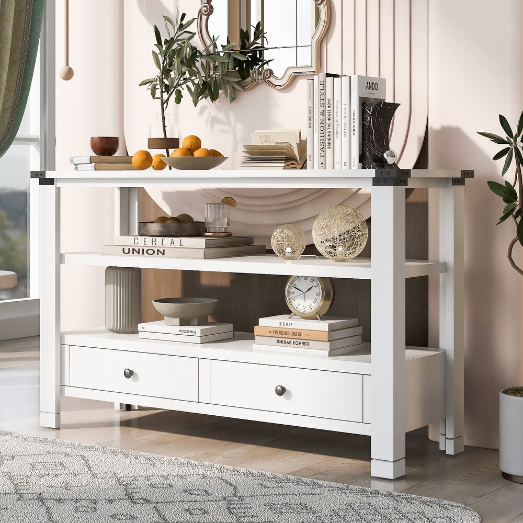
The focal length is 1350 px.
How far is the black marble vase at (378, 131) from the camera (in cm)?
403.3
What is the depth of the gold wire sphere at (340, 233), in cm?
420.7
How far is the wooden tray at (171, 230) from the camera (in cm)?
476.9
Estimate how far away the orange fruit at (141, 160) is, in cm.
470.8
